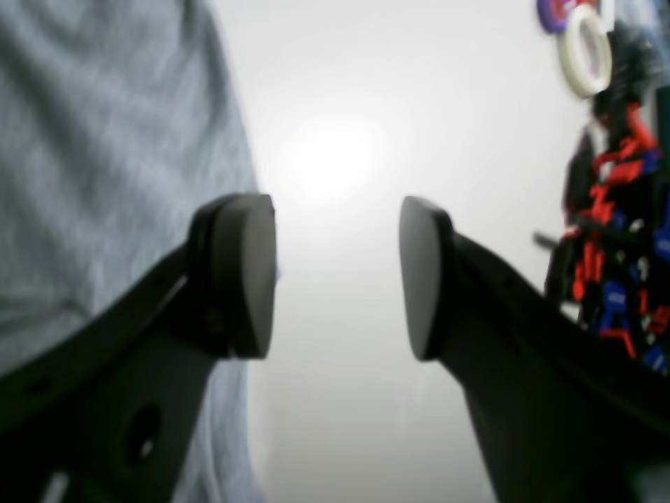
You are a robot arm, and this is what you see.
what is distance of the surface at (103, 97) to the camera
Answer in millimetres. About 206 millimetres.
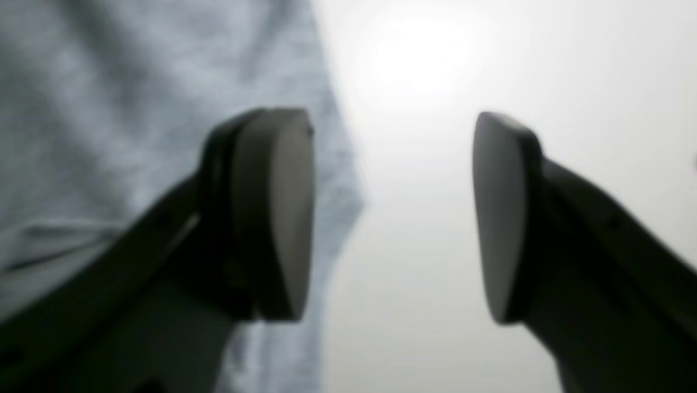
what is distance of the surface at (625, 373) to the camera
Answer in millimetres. About 66 millimetres.
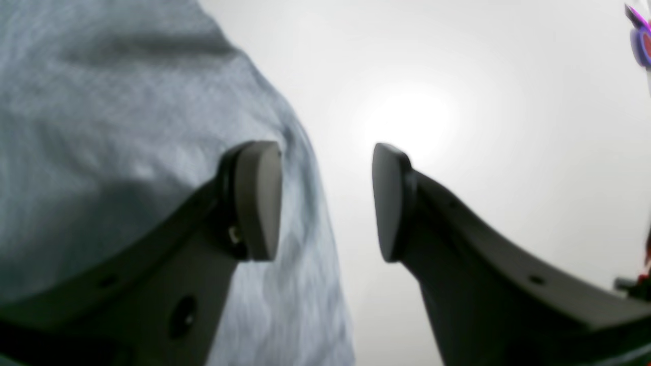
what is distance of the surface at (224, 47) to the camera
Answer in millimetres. About 183 millimetres.
